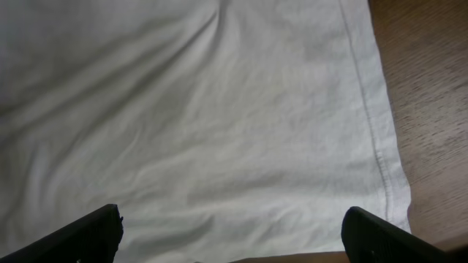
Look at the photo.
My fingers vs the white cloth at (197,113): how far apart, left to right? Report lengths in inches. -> Left 1.4 inches
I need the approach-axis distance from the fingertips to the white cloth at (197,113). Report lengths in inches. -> Around 5.9 inches
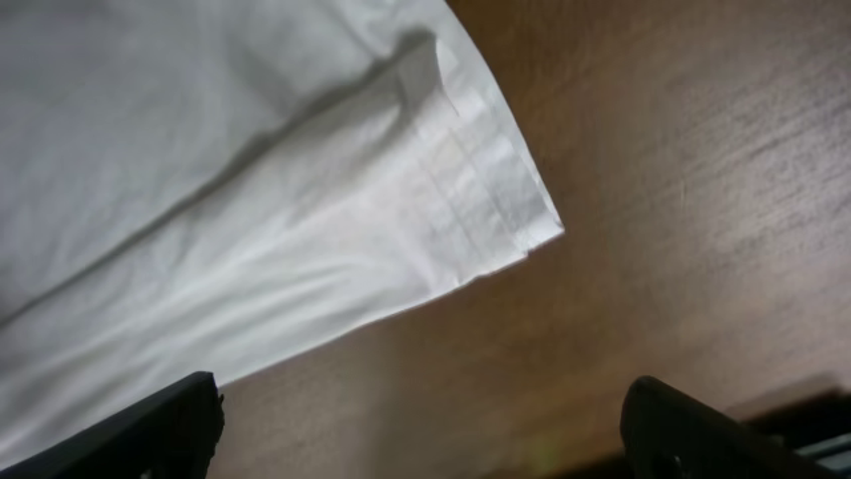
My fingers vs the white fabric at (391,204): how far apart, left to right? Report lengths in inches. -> Left 0.7 inches
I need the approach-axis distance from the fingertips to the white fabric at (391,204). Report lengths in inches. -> Around 5.8 inches
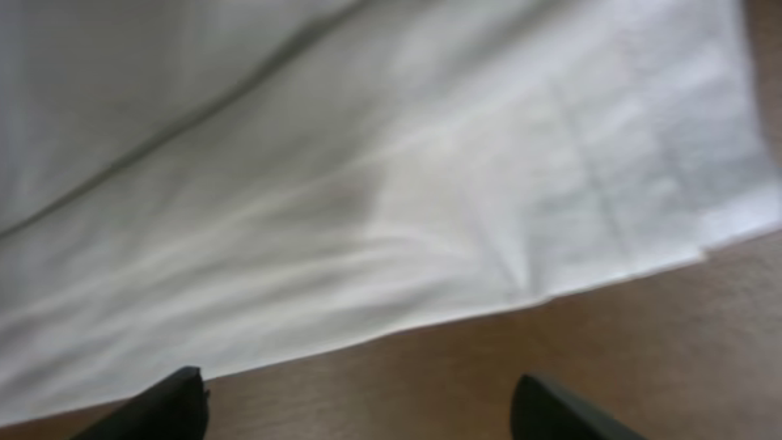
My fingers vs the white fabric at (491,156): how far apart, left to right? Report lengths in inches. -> Right 1.8 inches
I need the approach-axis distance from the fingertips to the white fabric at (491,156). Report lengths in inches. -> Around 2.9 inches
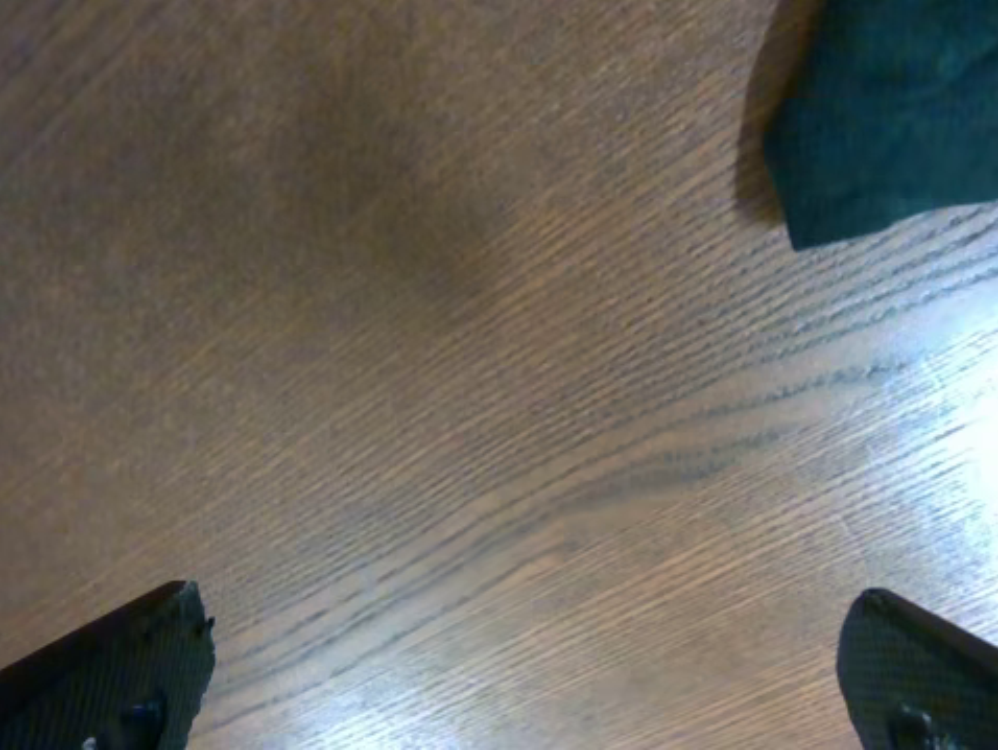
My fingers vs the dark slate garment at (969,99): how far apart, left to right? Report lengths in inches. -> Right 3.6 inches
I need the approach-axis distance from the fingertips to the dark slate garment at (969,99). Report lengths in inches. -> Around 3.1 inches
